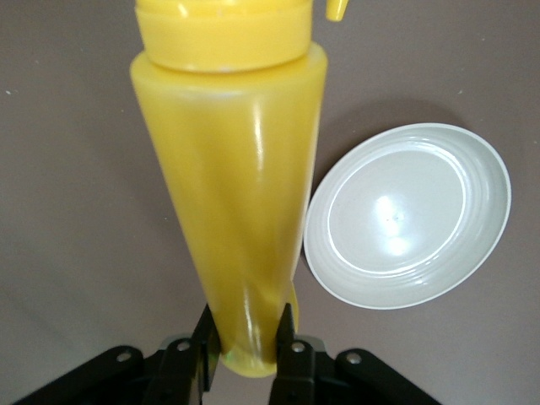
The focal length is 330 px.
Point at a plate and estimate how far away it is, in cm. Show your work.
Pixel: (407, 214)
Opposite edges: (311, 268), (503, 162)
Apparent size = sqrt((503 - 311)**2 + (268 - 162)**2) = 219 px
True size ~ 19.5 cm
Distance from the camera = focal length * true size / apparent size = 330 * 19.5 / 219 = 29.4 cm
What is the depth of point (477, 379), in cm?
45.5
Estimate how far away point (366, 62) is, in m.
0.27
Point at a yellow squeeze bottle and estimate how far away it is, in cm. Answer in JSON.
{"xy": [228, 75], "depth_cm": 6.6}
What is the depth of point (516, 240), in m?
0.36
